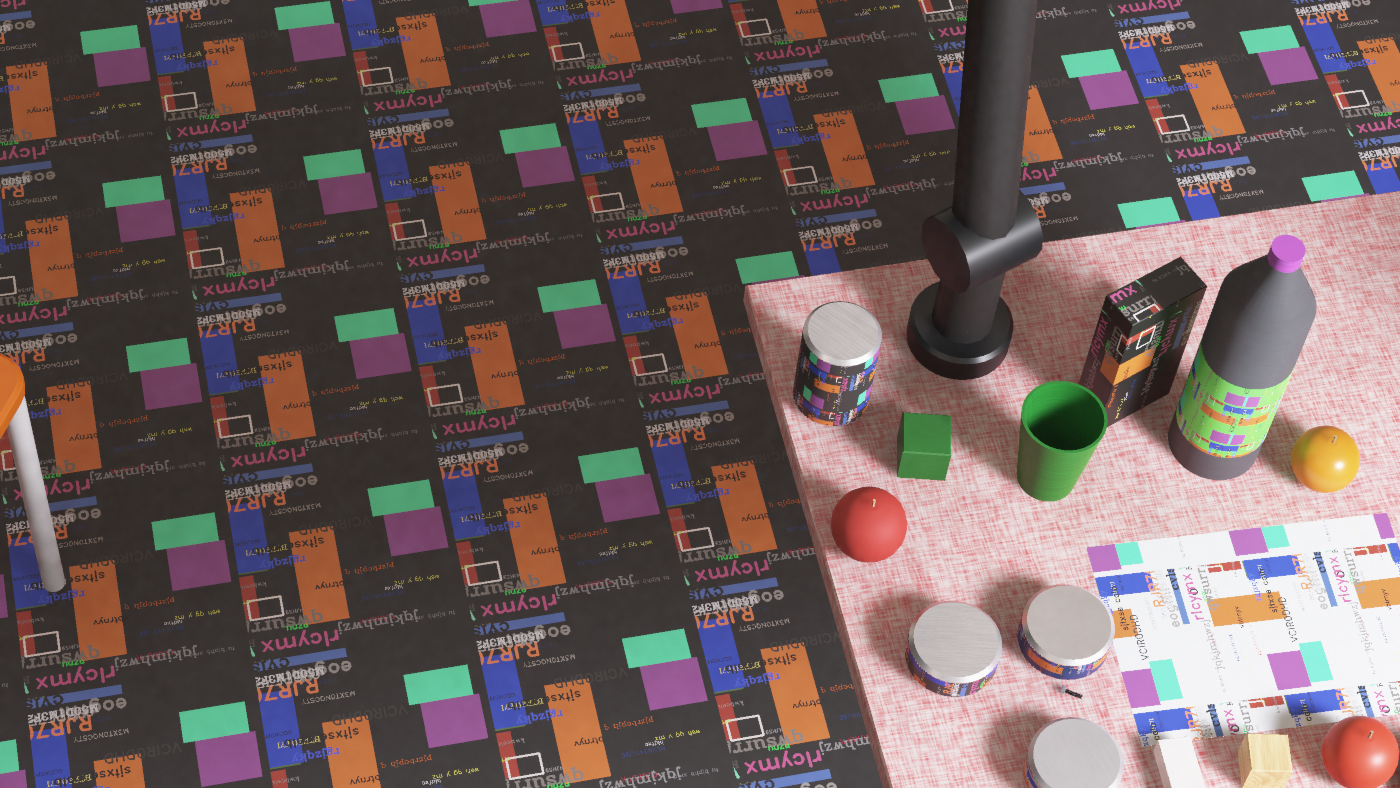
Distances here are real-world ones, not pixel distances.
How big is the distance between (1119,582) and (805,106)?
163.2cm

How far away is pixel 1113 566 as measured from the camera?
274.4 cm

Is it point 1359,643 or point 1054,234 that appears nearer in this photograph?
point 1359,643

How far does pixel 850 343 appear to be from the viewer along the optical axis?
2.732 m

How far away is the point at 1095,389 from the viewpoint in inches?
109.95

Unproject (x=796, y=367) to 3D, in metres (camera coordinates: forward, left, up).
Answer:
(2.800, -0.092, 0.025)

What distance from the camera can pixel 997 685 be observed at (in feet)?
8.745

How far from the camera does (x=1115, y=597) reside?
8.943 feet

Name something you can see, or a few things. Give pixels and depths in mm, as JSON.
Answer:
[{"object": "cube", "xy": [923, 446], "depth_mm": 2750}, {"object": "can", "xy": [1066, 632], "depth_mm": 2661}]

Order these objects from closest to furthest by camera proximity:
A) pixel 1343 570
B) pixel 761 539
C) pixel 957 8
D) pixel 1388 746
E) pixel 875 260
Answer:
pixel 1388 746 → pixel 1343 570 → pixel 761 539 → pixel 875 260 → pixel 957 8

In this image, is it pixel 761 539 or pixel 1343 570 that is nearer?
pixel 1343 570

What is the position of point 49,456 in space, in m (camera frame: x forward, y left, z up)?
(3.822, 0.845, -0.081)

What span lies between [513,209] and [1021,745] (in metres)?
1.665

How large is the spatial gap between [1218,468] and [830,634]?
1043 mm

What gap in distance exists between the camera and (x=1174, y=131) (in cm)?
425.8

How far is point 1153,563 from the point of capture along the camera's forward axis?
9.020ft

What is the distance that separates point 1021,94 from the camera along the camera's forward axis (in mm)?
2576

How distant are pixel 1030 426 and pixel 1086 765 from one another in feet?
1.136
